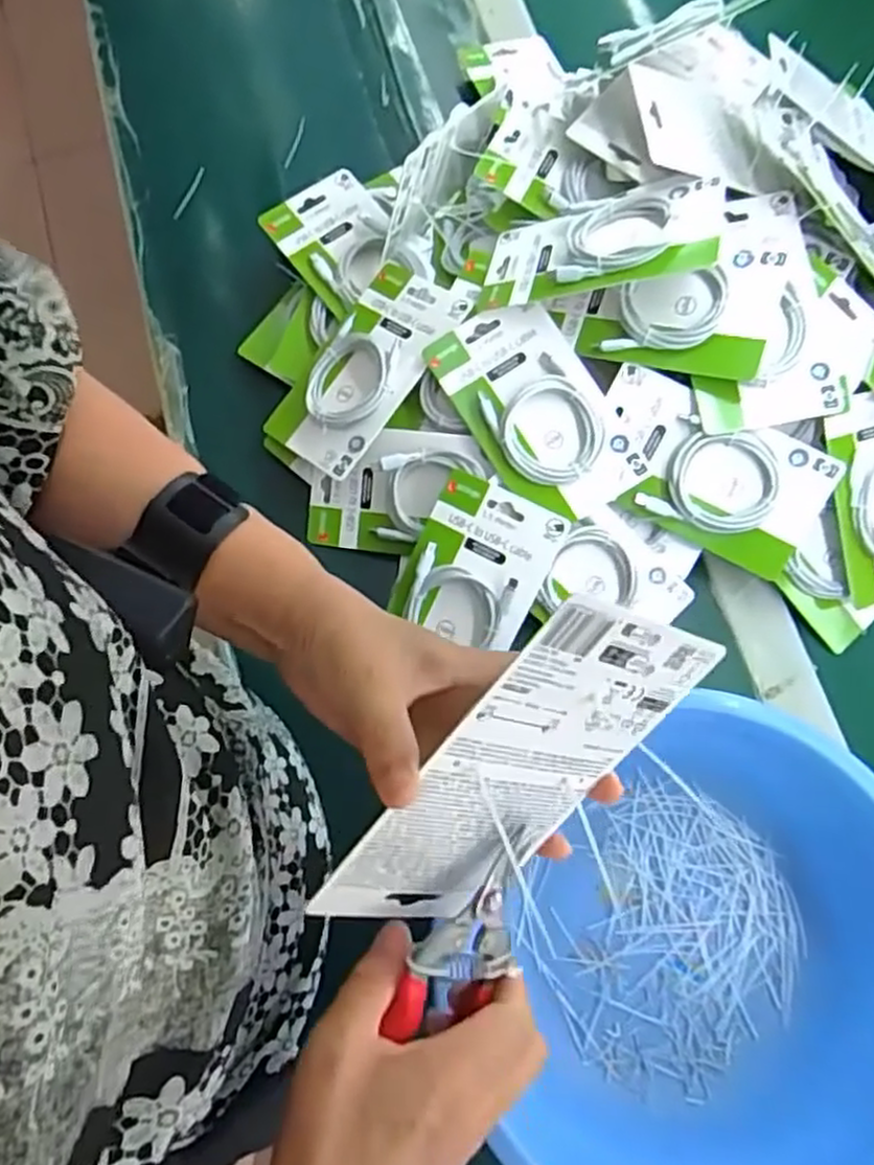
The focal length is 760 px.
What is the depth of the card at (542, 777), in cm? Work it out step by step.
Endpoints: (652, 622), (369, 917)
True size ~ 16.6 cm
Size in the image = sqrt((652 - 369)**2 + (917 - 622)**2) = 409 px
Depth = focal length * true size / size in the image = 760 * 16.6 / 409 = 30.8 cm
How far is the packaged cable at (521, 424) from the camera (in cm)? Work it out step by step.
Endpoints: (473, 317), (600, 509)
True size ~ 18.0 cm
Size in the image = sqrt((600 - 473)**2 + (509 - 317)**2) = 230 px
Depth = focal length * true size / size in the image = 760 * 18.0 / 230 = 59.5 cm
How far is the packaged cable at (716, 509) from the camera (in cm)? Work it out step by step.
Endpoints: (655, 430), (819, 515)
True size ~ 14.2 cm
Size in the image = sqrt((819 - 655)**2 + (515 - 430)**2) = 185 px
Depth = focal length * true size / size in the image = 760 * 14.2 / 185 = 58.3 cm
